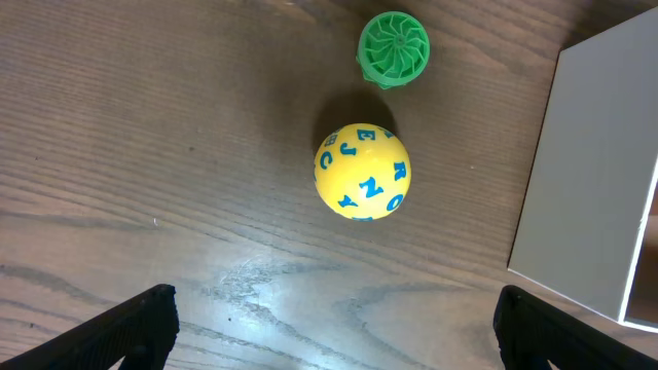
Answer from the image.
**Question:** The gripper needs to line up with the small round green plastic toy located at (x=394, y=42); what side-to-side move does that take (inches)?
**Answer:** 1.8 to the right

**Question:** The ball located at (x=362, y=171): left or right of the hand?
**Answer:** right

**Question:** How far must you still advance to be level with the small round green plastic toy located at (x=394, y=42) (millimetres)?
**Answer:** 186

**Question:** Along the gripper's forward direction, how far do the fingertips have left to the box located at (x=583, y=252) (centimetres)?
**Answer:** 9.5

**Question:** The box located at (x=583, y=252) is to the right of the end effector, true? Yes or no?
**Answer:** yes

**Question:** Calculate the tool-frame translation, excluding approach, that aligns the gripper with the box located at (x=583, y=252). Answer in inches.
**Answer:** 6.2 to the right, 2.2 down

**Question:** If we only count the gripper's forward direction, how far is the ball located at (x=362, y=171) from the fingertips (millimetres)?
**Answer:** 112

